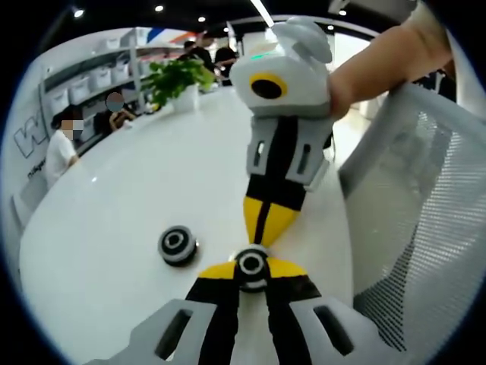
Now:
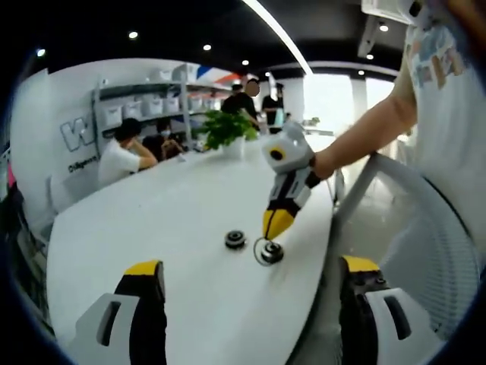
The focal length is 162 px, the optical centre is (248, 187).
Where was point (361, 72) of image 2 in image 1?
[330, 27]
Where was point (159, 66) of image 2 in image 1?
[106, 37]
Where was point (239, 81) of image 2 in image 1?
[195, 38]
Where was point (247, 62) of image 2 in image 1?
[204, 19]
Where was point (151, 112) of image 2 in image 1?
[99, 86]
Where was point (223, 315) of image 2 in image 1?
out of view
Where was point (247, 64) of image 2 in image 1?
[204, 20]
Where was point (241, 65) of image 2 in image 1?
[197, 22]
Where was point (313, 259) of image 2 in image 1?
[333, 269]
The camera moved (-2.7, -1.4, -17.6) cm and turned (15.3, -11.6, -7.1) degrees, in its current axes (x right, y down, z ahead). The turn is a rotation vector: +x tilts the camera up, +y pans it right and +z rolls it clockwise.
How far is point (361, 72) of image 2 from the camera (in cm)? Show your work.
Match in image 1: (330, 27)
Lens distortion: too large to triangulate
Estimated depth ≈ 312.1 cm
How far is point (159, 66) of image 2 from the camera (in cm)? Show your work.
Match in image 1: (106, 37)
Lens distortion: too large to triangulate
Estimated depth ≈ 204.1 cm
